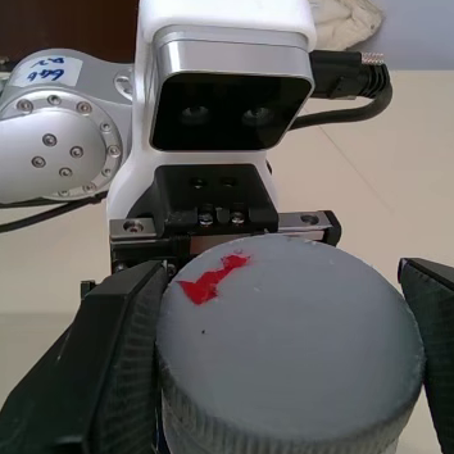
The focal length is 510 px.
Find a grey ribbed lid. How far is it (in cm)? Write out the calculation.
Location: (286, 349)
Opposite edges: (158, 332), (421, 381)
Apparent size = sqrt((421 - 158)**2 + (381 - 332)**2) = 268 px
Real size ~ 4.5 cm
Depth = focal length * real size / apparent size = 510 * 4.5 / 268 = 8.6 cm
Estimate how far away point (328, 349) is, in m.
0.086
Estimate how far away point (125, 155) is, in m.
0.230
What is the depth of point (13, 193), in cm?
23.0
